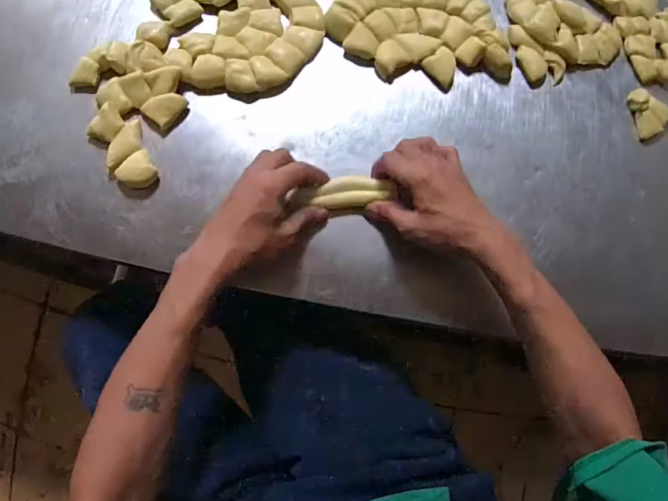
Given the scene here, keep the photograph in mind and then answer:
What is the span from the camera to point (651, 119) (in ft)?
1.70

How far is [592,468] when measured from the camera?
29.6 cm

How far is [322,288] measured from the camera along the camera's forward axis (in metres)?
0.46

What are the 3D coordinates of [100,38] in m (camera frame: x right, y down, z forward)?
(-0.280, -0.255, 0.495)

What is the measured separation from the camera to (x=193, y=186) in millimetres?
463

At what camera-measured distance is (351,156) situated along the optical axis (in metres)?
0.48

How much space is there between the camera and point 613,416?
33.5 cm

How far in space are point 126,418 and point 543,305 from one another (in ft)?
1.10

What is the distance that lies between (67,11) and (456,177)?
1.689 ft

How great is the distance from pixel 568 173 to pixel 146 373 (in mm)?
476

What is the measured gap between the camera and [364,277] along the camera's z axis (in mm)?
468

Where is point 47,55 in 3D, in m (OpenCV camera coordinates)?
(-0.351, -0.238, 0.487)

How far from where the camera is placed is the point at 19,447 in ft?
3.83

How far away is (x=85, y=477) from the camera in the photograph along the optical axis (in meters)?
0.30

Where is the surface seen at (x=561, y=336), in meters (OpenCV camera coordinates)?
(0.183, 0.069, 0.356)
